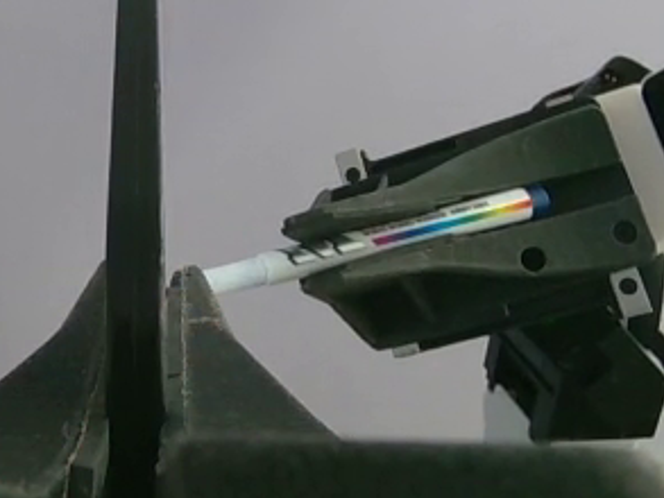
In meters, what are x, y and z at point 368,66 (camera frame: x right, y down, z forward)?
(0.028, -0.150, 0.730)

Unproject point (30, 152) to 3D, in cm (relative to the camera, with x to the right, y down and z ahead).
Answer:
(-24.2, -7.7, 68.6)

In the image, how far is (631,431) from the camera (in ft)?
1.431

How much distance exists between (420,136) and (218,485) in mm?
726

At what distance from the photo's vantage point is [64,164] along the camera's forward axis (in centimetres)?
69.4

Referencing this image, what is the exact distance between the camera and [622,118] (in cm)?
31.8

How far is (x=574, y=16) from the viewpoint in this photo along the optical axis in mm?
759

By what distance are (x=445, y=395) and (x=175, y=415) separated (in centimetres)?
73.3

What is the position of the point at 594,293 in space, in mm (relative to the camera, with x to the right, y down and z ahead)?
(91, 15, 331)

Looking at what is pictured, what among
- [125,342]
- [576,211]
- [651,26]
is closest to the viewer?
[125,342]

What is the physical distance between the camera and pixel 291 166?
730 millimetres

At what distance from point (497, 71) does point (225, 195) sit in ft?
0.813

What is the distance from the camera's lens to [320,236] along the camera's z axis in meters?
0.267

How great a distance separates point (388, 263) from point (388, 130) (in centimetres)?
48.6

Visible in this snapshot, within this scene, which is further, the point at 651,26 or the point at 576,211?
the point at 651,26

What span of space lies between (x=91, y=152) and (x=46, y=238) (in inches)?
3.13

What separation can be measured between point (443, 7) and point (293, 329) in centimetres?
29.4

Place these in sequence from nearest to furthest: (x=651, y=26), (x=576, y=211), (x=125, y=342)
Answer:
(x=125, y=342)
(x=576, y=211)
(x=651, y=26)

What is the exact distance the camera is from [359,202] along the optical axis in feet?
0.872

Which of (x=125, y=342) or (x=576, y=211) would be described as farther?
(x=576, y=211)

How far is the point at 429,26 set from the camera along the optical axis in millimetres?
735

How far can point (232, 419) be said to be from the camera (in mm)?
83
